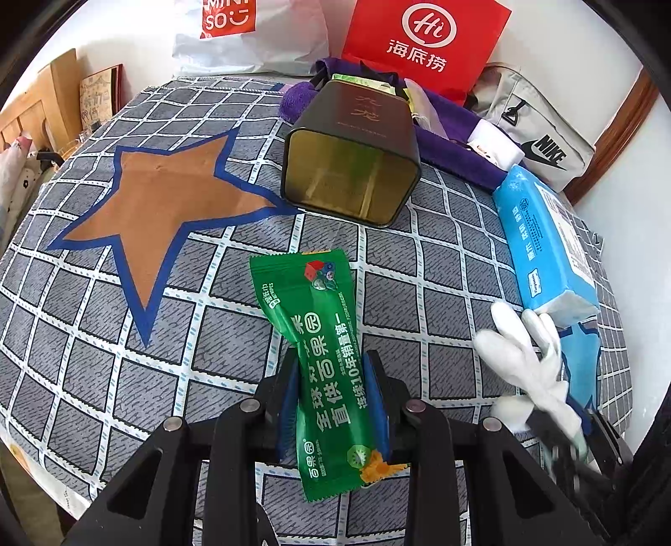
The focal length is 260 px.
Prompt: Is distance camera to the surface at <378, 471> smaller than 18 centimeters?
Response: Yes

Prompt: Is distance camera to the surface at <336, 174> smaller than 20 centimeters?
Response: Yes

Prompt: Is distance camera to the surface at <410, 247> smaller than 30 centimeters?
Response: Yes

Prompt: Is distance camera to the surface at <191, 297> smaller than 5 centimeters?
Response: No

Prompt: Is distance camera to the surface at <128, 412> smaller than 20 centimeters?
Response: Yes

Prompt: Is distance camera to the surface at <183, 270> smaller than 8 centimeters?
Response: No

